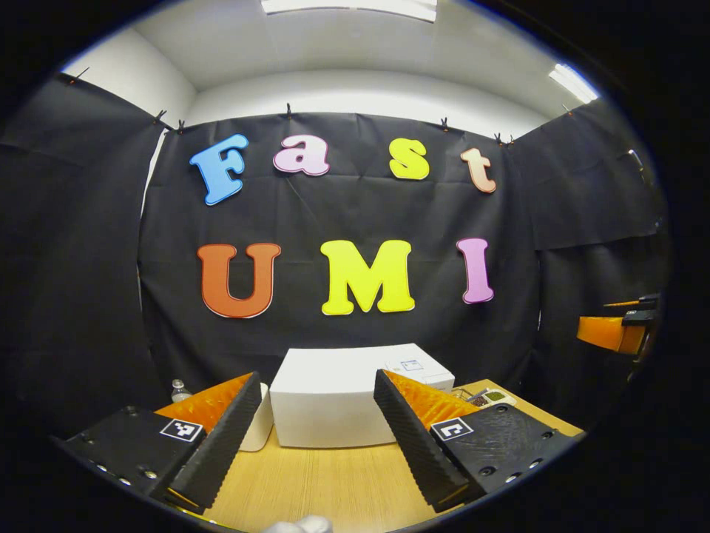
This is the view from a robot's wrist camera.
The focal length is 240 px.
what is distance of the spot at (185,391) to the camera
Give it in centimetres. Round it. Approximately 38 centimetres.
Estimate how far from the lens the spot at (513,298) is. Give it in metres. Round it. Approximately 0.89 metres.
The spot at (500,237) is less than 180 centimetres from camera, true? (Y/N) Y.
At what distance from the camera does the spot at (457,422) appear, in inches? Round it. Approximately 3 inches.
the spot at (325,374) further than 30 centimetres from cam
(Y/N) Y.
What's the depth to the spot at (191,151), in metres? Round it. Approximately 0.71 metres.
